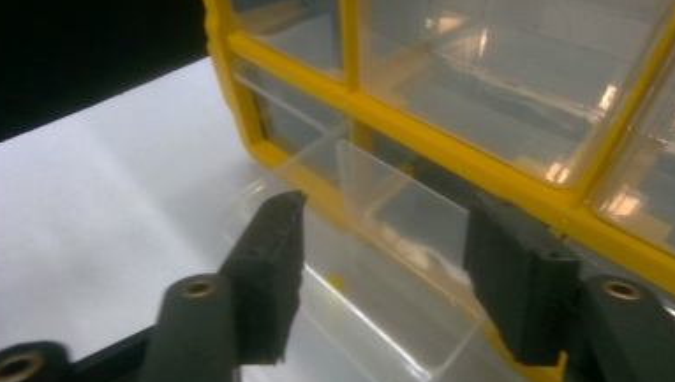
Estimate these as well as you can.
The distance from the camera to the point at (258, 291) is 7 cm.
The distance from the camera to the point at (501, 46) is 14 cm.
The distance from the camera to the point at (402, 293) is 25 cm.
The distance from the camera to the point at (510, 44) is 14 cm.
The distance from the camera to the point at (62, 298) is 27 cm.
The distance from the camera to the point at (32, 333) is 26 cm.
